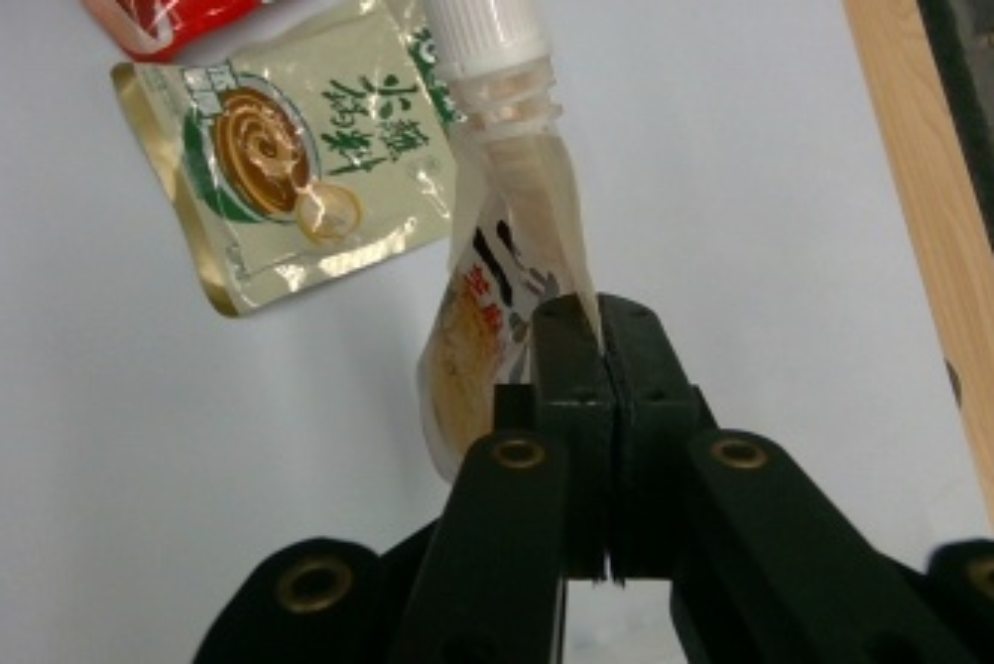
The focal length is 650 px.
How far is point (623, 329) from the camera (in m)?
0.098
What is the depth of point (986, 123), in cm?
126.9
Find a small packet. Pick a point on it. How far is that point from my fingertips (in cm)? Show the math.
Where the fingertips would meet: at (582, 355), depth ≈ 11.2 cm
Small packet: at (293, 141), depth ≈ 29.1 cm
Forward = object depth − fingertip depth = 29.1 − 11.2 = 17.9 cm
Right of the fingertips ≈ -11.6 cm
Down from the fingertips ≈ -8.3 cm
Distance = √(forward² + right² + down²) = √(17.9² + (-11.6)² + (-8.3)²) = 22.9 cm
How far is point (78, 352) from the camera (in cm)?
26.9
